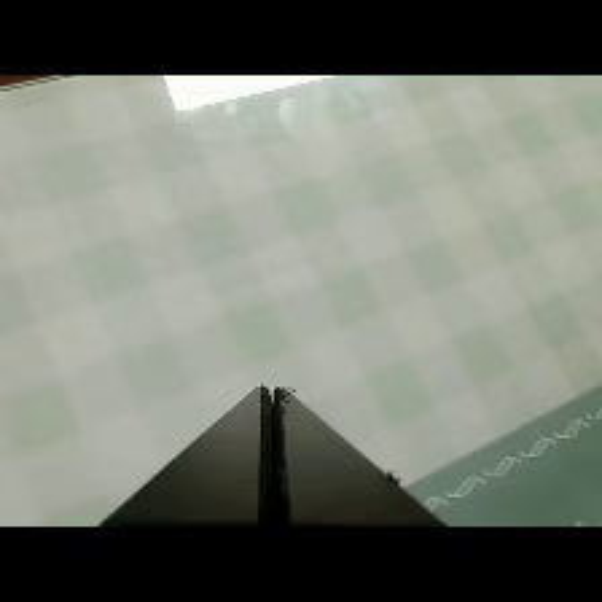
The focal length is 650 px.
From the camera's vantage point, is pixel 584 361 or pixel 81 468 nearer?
pixel 81 468

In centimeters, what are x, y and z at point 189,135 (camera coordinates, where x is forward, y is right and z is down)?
(49.5, -7.0, -13.5)

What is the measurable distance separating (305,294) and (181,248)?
0.10 metres

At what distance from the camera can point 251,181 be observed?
1.627ft

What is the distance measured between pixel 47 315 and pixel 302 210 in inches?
7.97

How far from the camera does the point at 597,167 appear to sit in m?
0.59

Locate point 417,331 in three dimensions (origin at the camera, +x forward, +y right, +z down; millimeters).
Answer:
(487, 103, 15)

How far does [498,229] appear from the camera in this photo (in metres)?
0.54

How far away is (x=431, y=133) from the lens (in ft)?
1.82

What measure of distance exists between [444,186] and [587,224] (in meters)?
0.14

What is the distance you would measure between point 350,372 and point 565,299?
0.671ft

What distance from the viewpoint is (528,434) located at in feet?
1.58

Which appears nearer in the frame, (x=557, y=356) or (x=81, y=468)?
(x=81, y=468)

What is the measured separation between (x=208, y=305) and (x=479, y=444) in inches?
8.69

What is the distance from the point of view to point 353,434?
0.45 metres

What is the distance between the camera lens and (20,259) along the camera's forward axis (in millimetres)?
431

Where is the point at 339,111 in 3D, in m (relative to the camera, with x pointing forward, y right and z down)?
(0.539, 0.049, -0.167)

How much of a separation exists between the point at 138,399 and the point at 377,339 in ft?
0.58

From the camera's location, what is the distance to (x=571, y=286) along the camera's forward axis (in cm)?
53.8

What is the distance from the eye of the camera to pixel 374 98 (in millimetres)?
552
